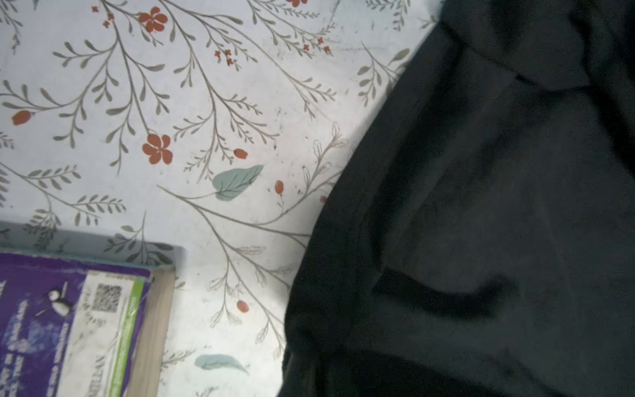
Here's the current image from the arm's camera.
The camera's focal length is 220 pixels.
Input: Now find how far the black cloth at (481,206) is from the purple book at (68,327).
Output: 22.9 cm
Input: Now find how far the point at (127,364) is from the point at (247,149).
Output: 12.0 cm
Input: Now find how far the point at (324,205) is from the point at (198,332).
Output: 10.5 cm
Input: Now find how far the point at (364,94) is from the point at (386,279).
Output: 11.2 cm
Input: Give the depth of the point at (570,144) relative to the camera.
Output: 14.4 cm
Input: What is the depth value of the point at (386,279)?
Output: 14.0 cm
